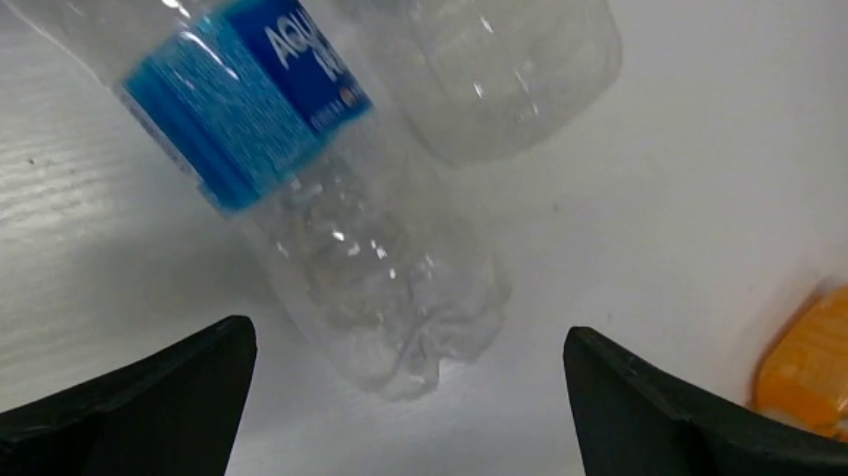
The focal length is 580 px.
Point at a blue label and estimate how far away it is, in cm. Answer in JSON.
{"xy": [248, 91], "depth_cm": 14.4}
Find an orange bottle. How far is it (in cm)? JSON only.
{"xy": [828, 380], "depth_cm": 29.2}
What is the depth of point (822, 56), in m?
0.32
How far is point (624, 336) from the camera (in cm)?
28.0
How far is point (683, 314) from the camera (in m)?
0.30
